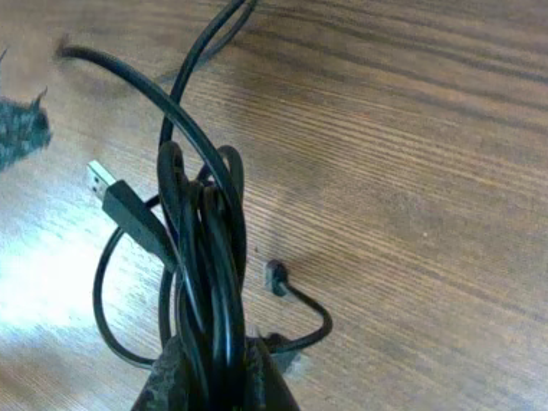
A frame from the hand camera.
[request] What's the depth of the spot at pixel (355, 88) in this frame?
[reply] 21.8 cm
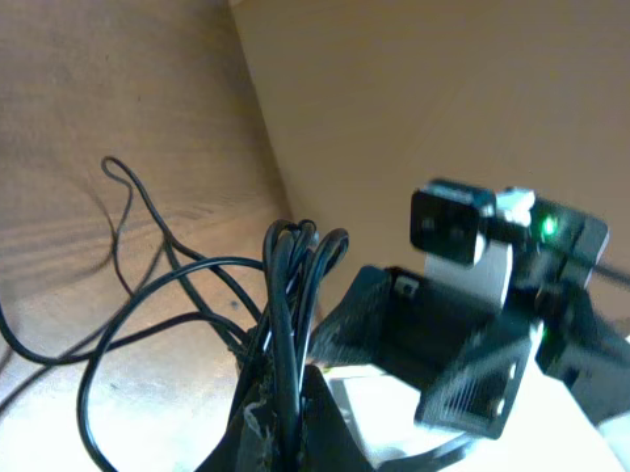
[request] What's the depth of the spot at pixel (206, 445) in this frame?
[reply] 44.1 cm
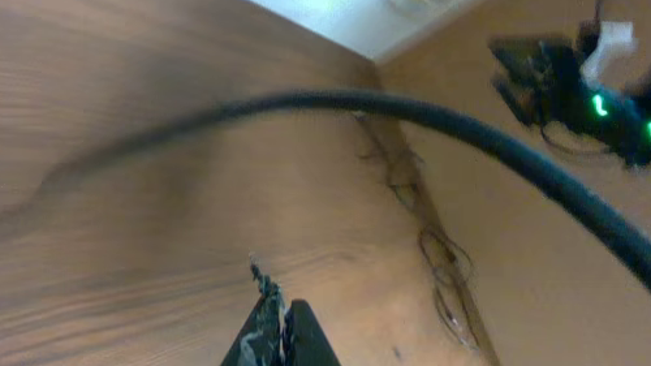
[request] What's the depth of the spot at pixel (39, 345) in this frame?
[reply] 24.5 cm
